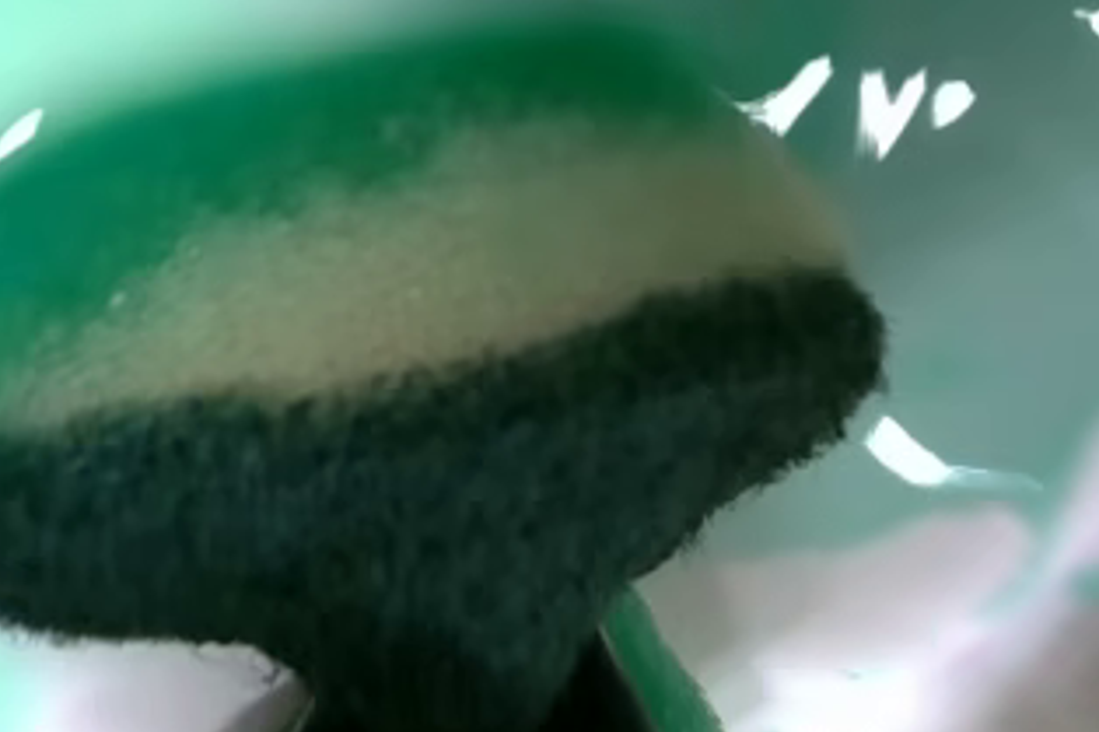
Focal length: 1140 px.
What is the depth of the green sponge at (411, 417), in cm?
7.3
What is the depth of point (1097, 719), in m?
0.13
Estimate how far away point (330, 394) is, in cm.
6.6
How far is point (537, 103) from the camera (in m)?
0.07
